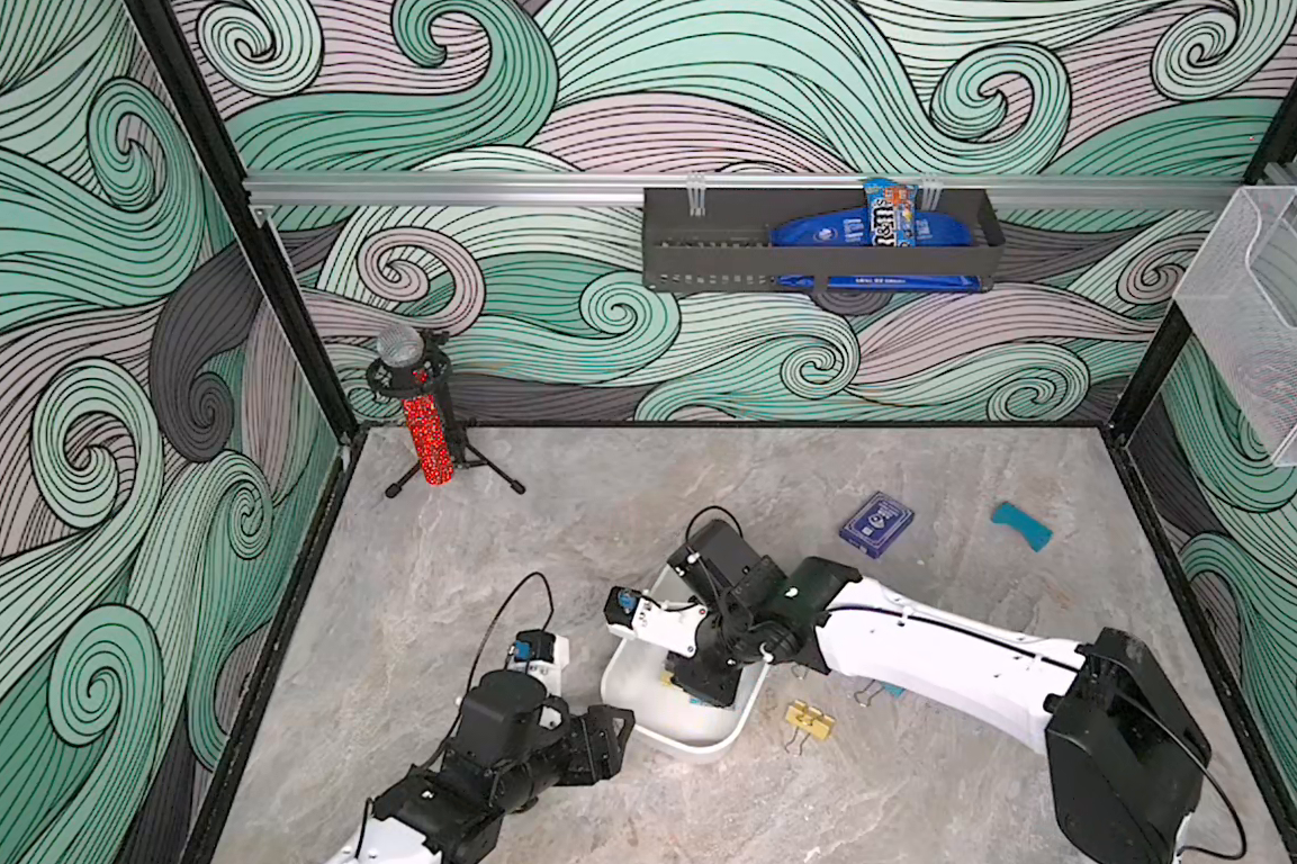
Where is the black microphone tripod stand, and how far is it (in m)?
(428, 378), 0.955 m
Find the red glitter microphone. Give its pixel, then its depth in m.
(432, 450), 1.046 m
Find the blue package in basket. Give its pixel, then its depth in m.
(893, 217), 0.918 m
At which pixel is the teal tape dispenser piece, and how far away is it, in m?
(1036, 534), 1.100 m
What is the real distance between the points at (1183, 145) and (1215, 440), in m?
0.370
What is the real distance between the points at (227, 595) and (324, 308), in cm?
40.4
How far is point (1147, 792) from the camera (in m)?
0.479
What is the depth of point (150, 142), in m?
0.846
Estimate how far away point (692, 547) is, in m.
0.683
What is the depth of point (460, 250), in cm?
106.5
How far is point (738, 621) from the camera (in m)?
0.702
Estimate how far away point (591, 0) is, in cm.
83.6
